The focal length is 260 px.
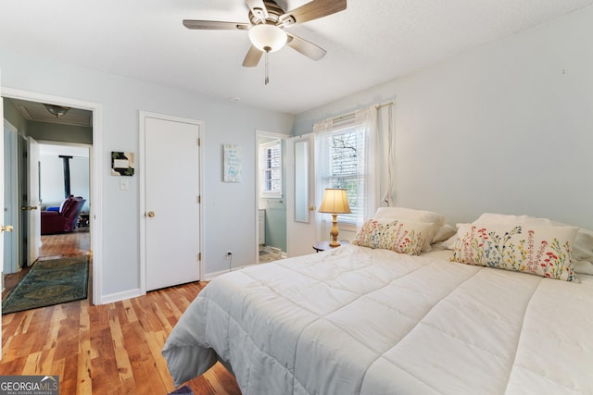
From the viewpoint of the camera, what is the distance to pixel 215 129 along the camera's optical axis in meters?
3.47

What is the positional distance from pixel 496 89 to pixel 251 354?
2657 mm

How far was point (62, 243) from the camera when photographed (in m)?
5.81

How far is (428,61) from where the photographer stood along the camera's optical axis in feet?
8.25

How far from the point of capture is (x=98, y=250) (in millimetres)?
2699

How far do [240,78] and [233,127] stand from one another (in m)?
0.88

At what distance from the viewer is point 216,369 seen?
174cm

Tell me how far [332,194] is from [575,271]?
196cm

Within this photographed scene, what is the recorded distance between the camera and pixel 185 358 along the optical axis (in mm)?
1515

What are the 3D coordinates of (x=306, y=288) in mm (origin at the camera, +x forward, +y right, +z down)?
(1313, 49, 455)

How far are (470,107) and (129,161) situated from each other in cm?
343

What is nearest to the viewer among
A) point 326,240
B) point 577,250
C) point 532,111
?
point 577,250

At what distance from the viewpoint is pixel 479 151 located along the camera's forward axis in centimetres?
229

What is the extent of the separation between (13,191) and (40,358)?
295 cm

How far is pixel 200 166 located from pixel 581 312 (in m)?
3.40

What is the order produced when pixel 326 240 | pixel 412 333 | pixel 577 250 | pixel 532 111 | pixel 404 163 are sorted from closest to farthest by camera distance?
1. pixel 412 333
2. pixel 577 250
3. pixel 532 111
4. pixel 404 163
5. pixel 326 240

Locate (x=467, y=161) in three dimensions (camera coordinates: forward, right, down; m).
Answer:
(2.36, 1.54, -0.33)

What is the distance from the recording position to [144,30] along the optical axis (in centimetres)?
201

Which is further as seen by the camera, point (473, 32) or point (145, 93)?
point (145, 93)

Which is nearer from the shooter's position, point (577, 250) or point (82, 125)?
point (577, 250)

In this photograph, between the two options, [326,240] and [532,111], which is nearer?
[532,111]

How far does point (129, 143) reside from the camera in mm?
2879

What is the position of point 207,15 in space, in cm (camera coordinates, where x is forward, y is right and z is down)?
(187, -64, -130)
